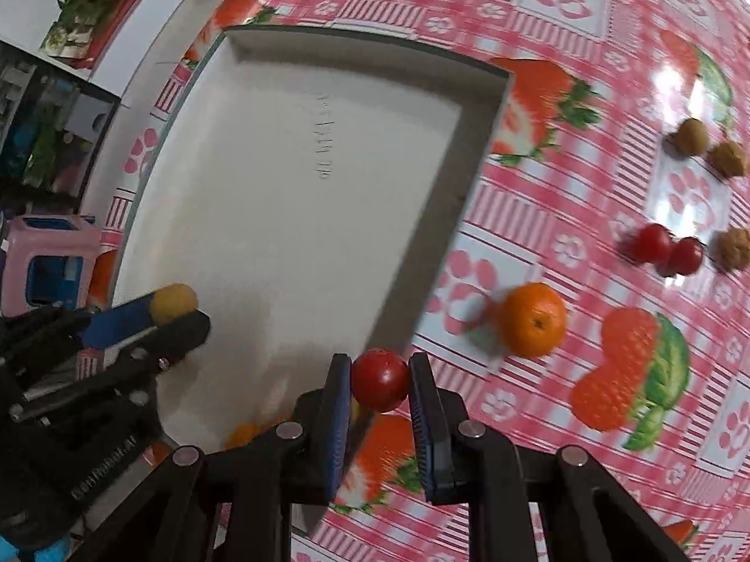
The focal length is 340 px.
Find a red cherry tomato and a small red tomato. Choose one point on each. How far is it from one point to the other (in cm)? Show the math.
Red cherry tomato: at (381, 377), depth ~ 10.5 cm
Small red tomato: at (651, 246), depth ~ 14.4 cm
Difference in the image plane ~ 15.7 cm
Depth difference = 14.4 - 10.5 = 3.9 cm
Total distance = sqrt(difference in the image plane**2 + depth difference**2) = sqrt(15.7**2 + 3.9**2) = 16.2 cm
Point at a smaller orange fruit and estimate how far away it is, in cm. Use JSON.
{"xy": [532, 311], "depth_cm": 14.6}
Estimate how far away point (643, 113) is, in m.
0.157
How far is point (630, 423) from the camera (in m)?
0.153
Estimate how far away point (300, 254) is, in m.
0.200
